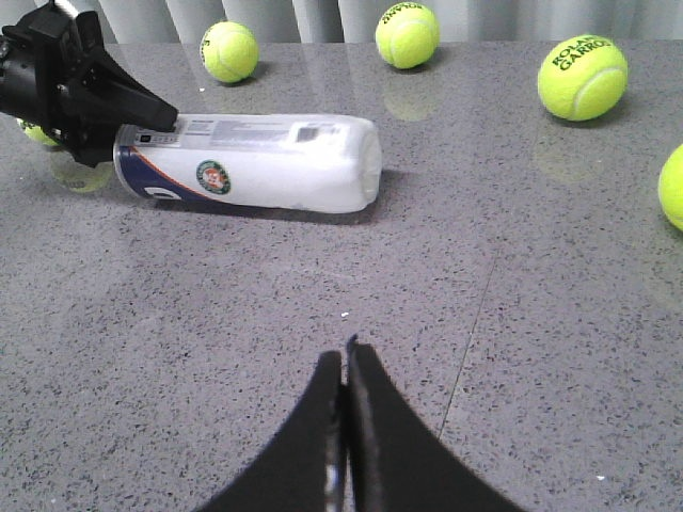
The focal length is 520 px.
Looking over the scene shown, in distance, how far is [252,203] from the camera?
404mm

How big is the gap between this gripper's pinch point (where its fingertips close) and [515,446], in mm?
159

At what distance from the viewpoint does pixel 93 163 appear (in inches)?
17.27

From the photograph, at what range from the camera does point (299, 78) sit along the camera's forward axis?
61.2 cm

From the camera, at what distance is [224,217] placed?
425mm

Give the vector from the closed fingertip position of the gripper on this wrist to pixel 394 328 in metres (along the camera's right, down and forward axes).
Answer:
(0.028, 0.017, 0.190)

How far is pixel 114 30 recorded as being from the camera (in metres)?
0.844

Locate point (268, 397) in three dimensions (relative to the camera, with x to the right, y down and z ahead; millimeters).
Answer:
(-42, 84, 287)

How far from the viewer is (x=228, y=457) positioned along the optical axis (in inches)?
10.42

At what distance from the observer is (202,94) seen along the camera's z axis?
0.631m

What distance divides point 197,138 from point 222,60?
0.232m

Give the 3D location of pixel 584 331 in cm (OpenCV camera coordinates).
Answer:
(12.8, 4.6, 28.2)

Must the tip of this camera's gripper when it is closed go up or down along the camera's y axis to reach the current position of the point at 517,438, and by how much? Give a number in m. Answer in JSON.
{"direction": "down", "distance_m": 0.058}

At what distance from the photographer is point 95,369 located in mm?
326

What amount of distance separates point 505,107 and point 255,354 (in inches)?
12.60

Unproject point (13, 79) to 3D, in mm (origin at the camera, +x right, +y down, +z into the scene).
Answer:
(-241, -120, 382)

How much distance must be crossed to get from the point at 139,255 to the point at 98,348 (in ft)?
0.294

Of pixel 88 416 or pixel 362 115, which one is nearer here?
pixel 88 416

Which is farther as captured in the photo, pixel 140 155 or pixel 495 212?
pixel 140 155

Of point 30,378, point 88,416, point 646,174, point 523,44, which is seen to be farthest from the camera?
point 523,44

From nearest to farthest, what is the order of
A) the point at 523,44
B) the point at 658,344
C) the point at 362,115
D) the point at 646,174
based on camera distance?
the point at 658,344
the point at 646,174
the point at 362,115
the point at 523,44

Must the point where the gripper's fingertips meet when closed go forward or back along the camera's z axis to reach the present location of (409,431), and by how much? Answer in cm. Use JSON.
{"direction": "back", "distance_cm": 3.7}

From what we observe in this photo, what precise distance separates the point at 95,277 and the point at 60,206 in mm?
133

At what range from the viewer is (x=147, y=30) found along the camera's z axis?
833mm

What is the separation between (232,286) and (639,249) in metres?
0.261

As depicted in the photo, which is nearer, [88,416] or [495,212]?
[88,416]

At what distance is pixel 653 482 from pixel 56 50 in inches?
16.67
